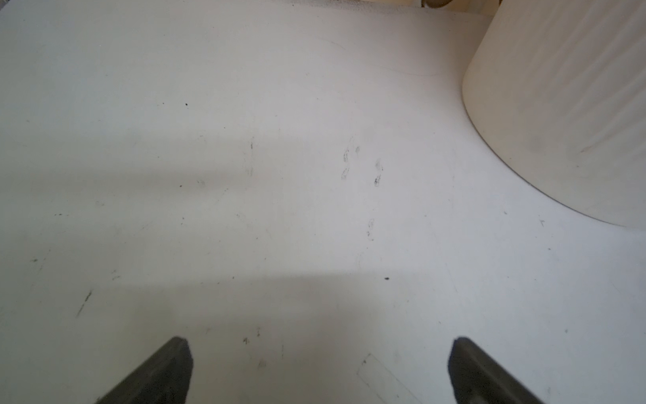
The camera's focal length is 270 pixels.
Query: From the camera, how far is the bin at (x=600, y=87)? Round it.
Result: 16 centimeters or so.
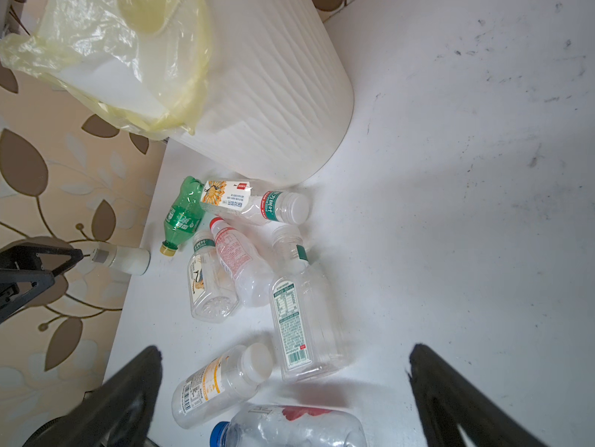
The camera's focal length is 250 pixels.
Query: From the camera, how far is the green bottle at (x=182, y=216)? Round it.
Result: 50 centimeters or so.
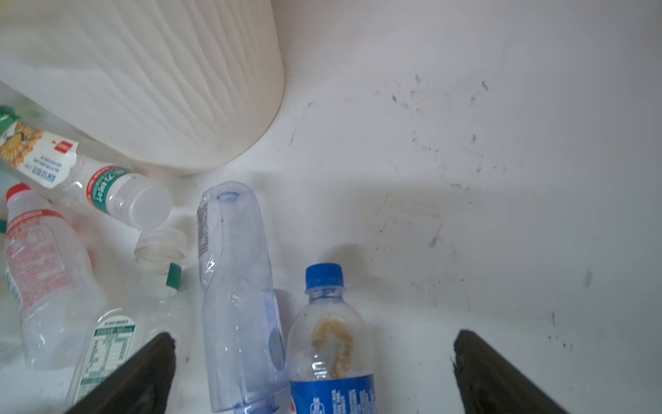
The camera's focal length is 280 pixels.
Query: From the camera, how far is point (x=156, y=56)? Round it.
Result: 17 centimeters or so.
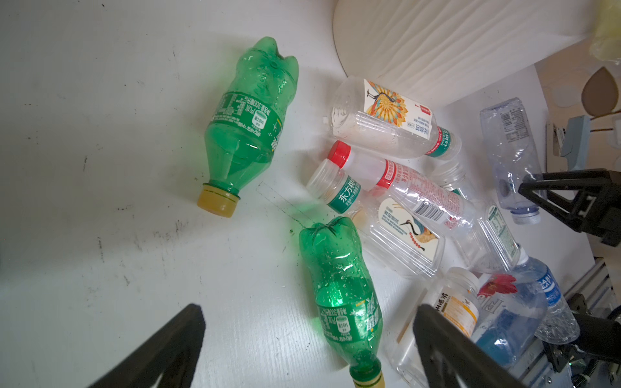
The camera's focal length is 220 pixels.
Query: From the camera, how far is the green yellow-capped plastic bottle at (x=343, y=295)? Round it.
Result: 19 centimeters or so.
